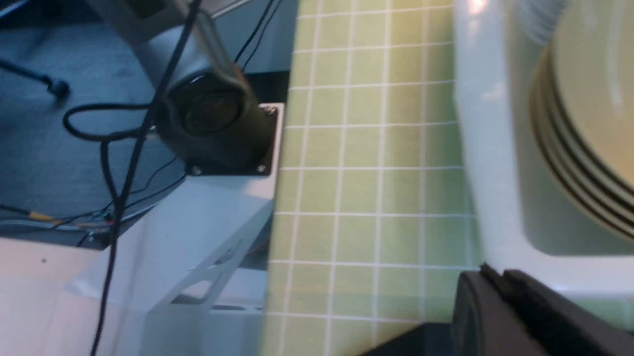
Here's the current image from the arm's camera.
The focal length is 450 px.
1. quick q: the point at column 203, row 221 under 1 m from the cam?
Yes.
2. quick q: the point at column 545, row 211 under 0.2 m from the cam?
No.
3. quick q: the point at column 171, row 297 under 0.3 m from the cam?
No.
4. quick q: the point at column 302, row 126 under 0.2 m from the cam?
No.
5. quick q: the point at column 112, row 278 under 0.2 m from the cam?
No.
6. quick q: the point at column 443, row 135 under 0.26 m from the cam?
No.
